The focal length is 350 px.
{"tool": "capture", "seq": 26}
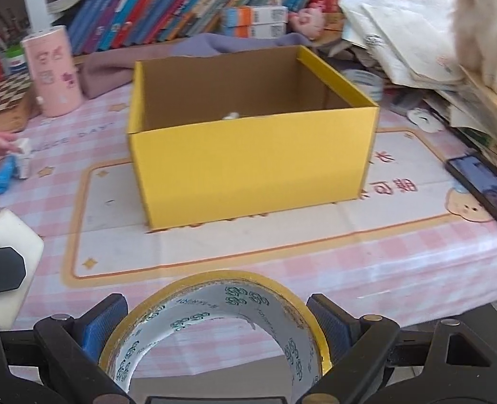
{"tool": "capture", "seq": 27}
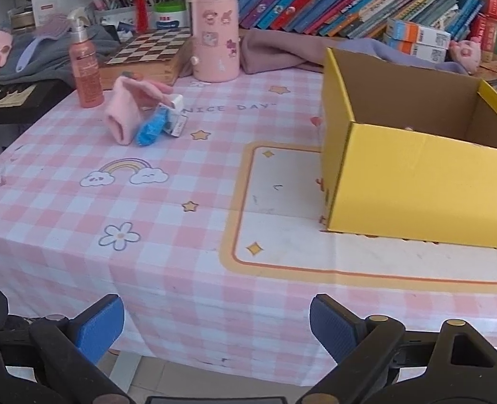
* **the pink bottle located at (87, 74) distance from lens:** 50.3 cm.
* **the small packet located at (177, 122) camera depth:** 45.0 cm.
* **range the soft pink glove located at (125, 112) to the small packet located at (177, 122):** 7.0 cm.
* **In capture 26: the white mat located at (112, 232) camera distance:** 36.3 cm.
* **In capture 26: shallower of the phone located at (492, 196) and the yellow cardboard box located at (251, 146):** The yellow cardboard box.
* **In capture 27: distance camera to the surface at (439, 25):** 68.4 cm.
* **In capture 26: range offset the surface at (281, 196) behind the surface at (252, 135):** 5.8 cm.
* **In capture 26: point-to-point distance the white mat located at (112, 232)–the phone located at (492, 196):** 48.0 cm.
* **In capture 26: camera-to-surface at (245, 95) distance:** 51.3 cm.
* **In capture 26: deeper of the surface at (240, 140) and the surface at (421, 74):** The surface at (421, 74).
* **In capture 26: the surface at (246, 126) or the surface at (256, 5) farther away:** The surface at (256, 5).
